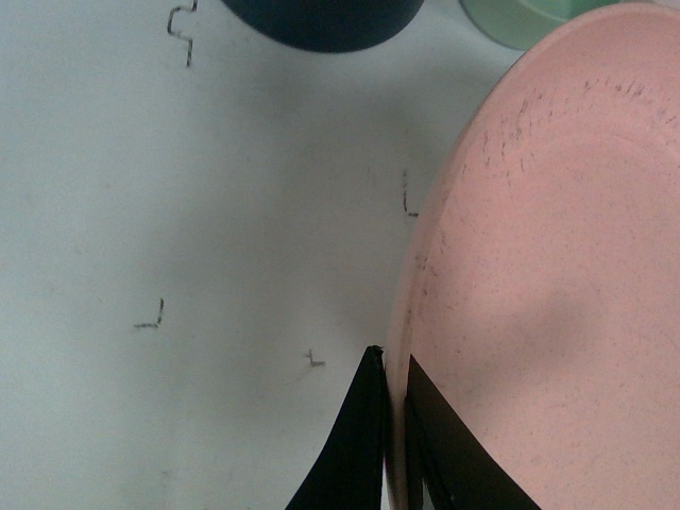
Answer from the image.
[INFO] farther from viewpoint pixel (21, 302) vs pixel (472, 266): pixel (21, 302)
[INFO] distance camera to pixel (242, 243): 227 millimetres
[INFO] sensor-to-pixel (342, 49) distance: 260 millimetres
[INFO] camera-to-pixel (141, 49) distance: 239 millimetres
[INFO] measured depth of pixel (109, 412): 198 millimetres
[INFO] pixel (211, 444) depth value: 204 millimetres
